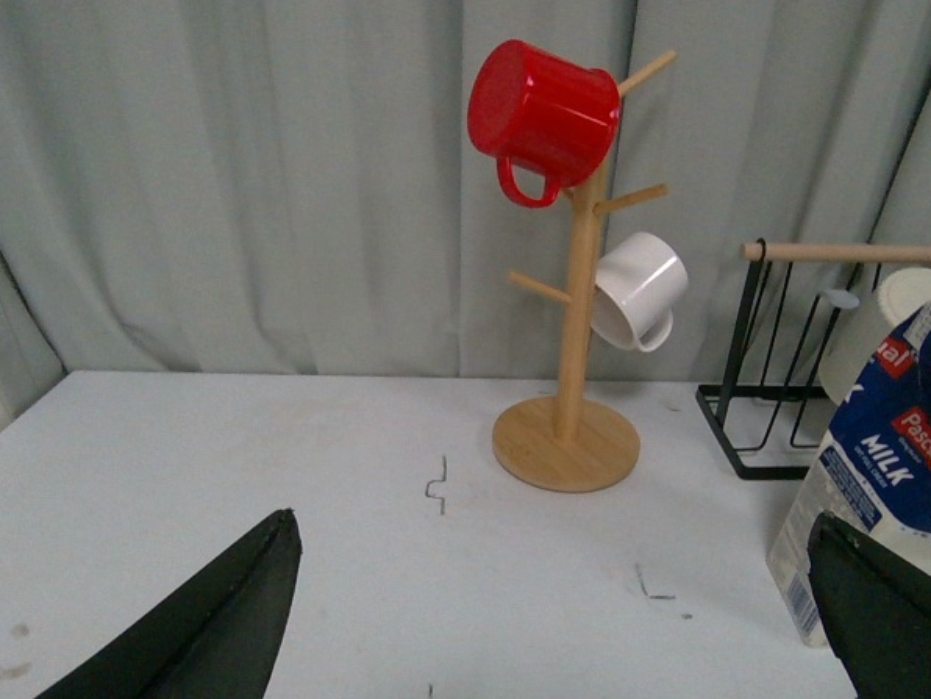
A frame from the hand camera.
the milk at (x=900, y=485) offset from gripper (L/R) (m; count right as positive)	0.20
tool tip to the milk at (x=900, y=485) along axis (m)	0.17
